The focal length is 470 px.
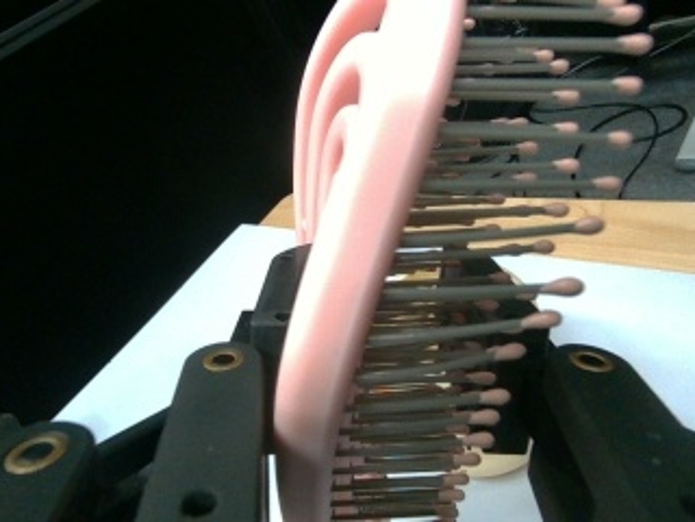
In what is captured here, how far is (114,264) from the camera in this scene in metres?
1.153

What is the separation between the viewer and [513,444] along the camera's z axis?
0.270 feet

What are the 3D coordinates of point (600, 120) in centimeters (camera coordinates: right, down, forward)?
(81.2, -45.1, 153.6)

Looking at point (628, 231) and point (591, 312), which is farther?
point (628, 231)

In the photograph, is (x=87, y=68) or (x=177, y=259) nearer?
(x=87, y=68)

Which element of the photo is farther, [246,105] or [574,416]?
[246,105]

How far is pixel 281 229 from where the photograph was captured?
61.0cm

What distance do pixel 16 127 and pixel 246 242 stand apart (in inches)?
27.19

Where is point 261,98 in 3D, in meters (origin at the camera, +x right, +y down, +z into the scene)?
(-0.263, -0.495, 1.431)

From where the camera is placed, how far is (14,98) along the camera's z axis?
943 mm

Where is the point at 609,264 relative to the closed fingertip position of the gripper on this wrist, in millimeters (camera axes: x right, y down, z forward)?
(190, -4, 244)

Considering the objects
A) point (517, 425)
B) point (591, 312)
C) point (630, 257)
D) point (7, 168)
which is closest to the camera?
point (517, 425)

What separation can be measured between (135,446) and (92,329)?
122.3cm

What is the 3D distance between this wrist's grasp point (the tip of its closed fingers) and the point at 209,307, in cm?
47.0

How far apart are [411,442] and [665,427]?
36 mm

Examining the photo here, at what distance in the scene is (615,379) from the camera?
0.069m

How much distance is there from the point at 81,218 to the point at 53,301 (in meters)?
0.199

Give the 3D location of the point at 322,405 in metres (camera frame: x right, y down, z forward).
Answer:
(-0.003, 0.019, 0.061)

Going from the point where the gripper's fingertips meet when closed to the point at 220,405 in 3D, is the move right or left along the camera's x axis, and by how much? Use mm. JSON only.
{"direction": "left", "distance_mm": 22}

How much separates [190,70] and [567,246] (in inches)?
45.06

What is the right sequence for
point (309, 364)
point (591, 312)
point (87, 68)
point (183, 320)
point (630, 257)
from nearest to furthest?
point (309, 364), point (591, 312), point (630, 257), point (183, 320), point (87, 68)

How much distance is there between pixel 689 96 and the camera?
143.4 centimetres

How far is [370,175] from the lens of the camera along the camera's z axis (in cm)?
5.4

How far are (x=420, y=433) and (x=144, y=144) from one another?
1.257 meters

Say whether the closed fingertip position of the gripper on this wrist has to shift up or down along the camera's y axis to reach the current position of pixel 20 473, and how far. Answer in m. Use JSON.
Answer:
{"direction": "down", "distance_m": 0.018}

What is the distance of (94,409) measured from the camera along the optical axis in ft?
1.638

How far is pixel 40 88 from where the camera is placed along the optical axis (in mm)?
977
